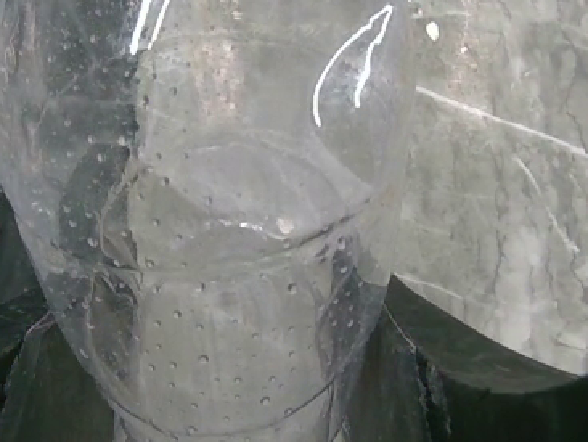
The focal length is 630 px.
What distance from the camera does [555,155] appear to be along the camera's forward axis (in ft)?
0.88

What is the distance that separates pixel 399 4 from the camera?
10.75 inches

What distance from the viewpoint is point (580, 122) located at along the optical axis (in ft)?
0.88

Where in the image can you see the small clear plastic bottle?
(211, 79)

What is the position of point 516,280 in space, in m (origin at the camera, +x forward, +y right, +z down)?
(0.268, 0.091, 0.024)

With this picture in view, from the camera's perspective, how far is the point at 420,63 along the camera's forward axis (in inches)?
10.72

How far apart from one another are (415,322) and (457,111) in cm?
19.3

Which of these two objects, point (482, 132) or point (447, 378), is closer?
point (447, 378)

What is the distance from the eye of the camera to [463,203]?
0.887 feet

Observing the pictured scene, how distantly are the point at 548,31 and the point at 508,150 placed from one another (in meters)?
0.05

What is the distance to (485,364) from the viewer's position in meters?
0.08

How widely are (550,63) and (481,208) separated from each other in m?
0.07

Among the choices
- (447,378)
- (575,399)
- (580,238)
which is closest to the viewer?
(575,399)

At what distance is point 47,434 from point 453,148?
0.719 ft

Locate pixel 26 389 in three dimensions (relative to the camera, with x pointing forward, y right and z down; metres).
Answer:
(0.077, -0.033, 0.021)

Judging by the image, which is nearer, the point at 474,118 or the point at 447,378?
the point at 447,378

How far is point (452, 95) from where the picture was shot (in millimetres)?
271

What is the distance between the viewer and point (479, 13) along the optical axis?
0.27 meters
